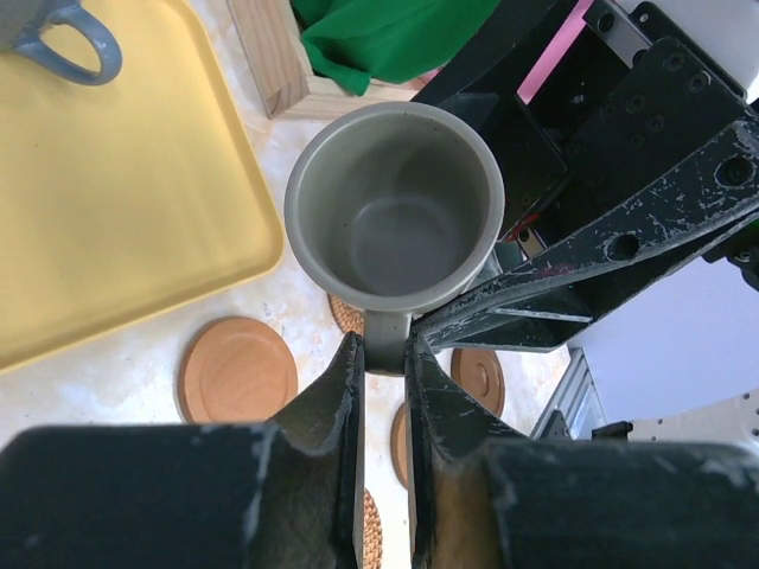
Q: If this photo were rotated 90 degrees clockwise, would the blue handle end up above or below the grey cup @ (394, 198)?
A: above
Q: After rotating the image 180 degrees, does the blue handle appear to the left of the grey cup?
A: no
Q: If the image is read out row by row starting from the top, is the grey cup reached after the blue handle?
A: yes
